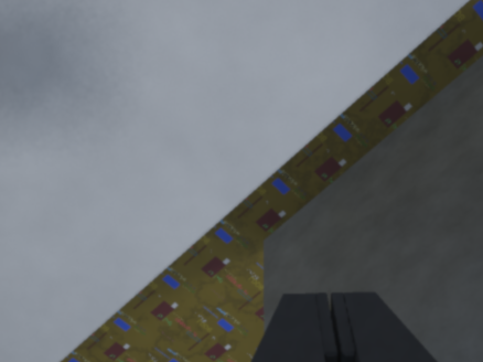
[request] How far across, left or right, is pixel (70,200) from the jaws?
[reply] 12.1 centimetres left
[request] how far in front of the tool tip is pixel (70,200), along the approach
[reply] 20.8 centimetres
